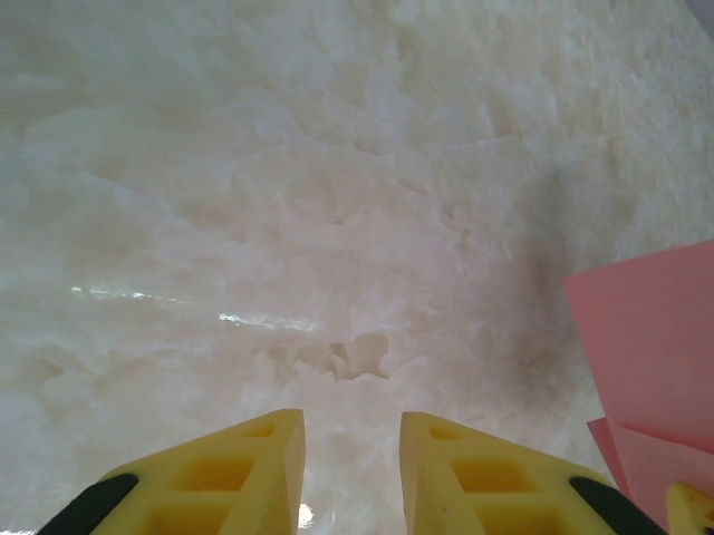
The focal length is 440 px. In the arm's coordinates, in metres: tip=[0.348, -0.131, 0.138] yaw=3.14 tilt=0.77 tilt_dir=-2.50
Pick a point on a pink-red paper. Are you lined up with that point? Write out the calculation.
Pink-red paper: at (643, 311)
Where the gripper would land if it went straight down: (179, 342)
Offset right in the image: about 0.210 m
Offset up in the image: about 0.010 m
Image right, in the arm's axes = (cos(yaw), sin(yaw)) = (cos(3.14), sin(3.14)) = (-1.000, 0.002)
Image up, in the arm's axes = (-sin(yaw), cos(yaw)) = (-0.002, -1.000)
Move = offset right * image right + offset up * image up = 0.210 * (-1.000, 0.002) + 0.010 * (-0.002, -1.000) = (-0.210, -0.010) m
Target = tip + move = (0.348, -0.131) + (-0.210, -0.010) = (0.138, -0.141) m
Distance to move = sqrt((-0.210)^2 + (-0.010)^2) = 0.210 m
Lined up (within 0.02 m)? 0.210 >= 0.02, so no
